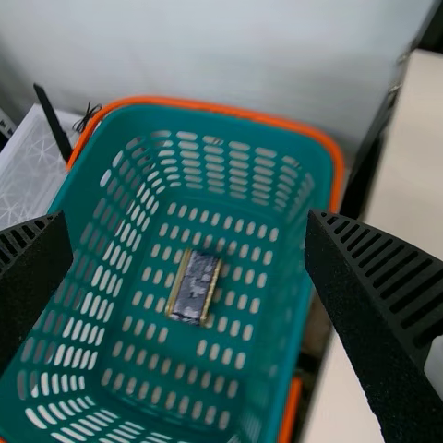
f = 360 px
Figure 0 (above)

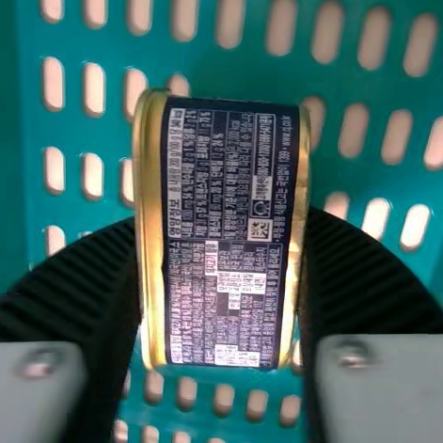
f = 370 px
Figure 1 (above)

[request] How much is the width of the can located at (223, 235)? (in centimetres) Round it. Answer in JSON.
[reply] {"estimate_cm": 5}
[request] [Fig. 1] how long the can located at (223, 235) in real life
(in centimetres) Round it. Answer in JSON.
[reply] {"estimate_cm": 8}
